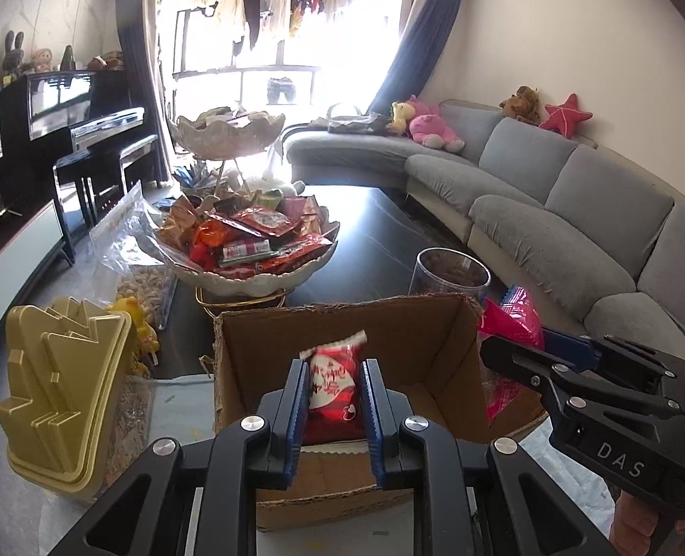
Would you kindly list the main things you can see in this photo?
There is a gripper, a cardboard box, wrapped snacks, a tiered bowl, a glass, a yellow plastic container, a table, a sofa, soft toys, a piano and a window with curtains.
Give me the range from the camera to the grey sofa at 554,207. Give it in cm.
Maybe 126.8 centimeters.
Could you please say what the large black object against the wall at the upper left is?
An upright piano
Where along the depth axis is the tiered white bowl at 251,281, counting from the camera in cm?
Around 33.1 centimeters.
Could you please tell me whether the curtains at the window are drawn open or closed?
The curtains are drawn open, letting bright light in.
